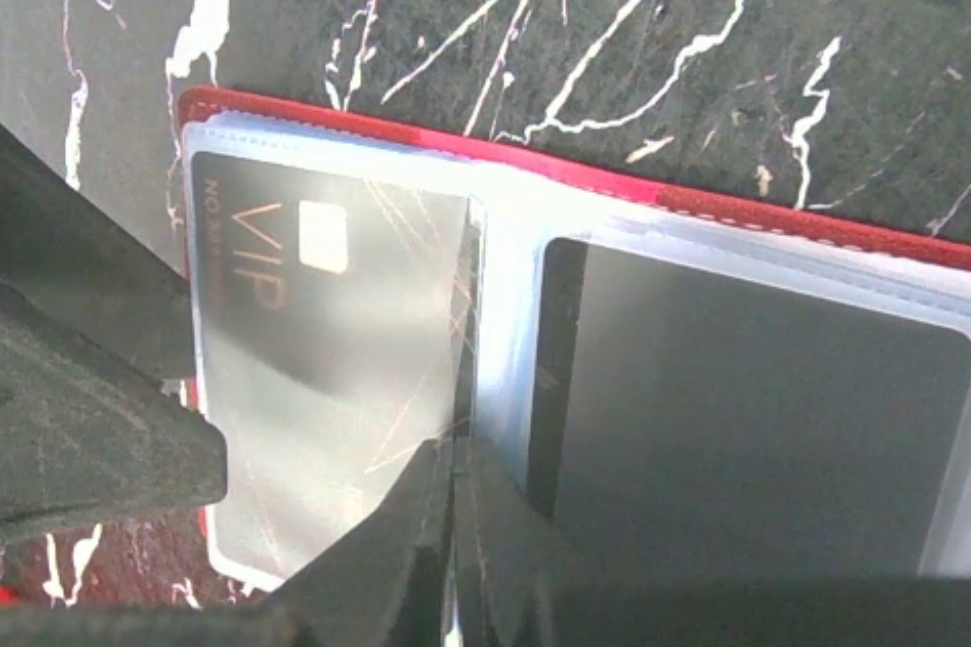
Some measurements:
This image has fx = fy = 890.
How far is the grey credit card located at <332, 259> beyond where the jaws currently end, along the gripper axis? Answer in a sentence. Only counting the approach direction, the grey credit card located at <332, 259> is forward of the fingertip plane by 25 mm.
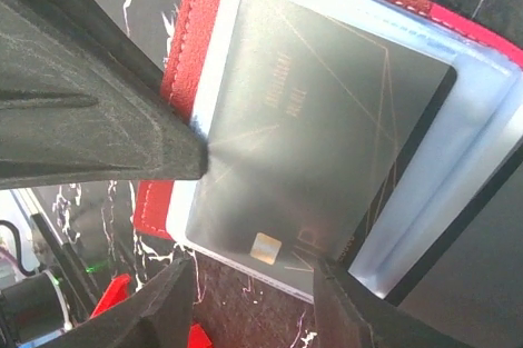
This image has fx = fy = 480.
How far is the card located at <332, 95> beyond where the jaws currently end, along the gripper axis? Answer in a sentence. Only counting the approach direction, the card located at <332, 95> is forward of the fingertip plane by 14 mm.
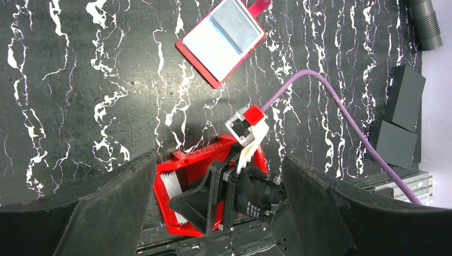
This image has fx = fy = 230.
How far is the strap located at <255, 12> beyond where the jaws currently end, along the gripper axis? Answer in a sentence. Only counting the approach direction, the strap located at <255, 12> is forward of the fingertip plane by 377 mm.
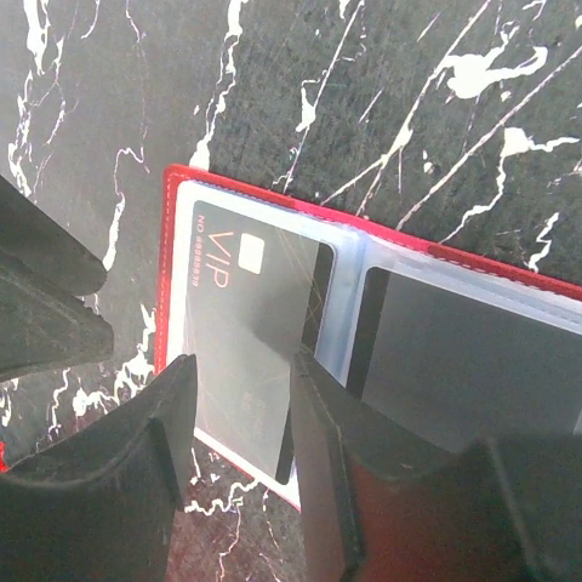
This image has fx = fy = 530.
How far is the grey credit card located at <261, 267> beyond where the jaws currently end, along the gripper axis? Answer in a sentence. Only counting the approach direction, the grey credit card located at <261, 267> is forward of the fingertip plane by 28 mm.
